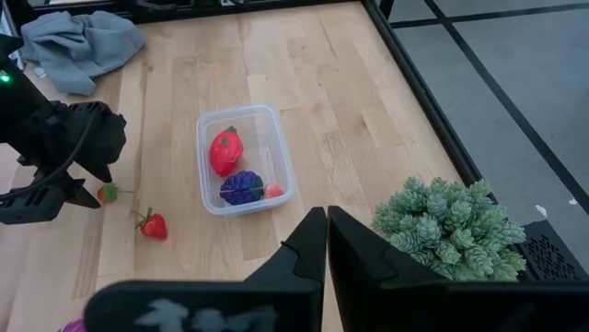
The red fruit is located 0.34 meters from the end effector's fingertips.
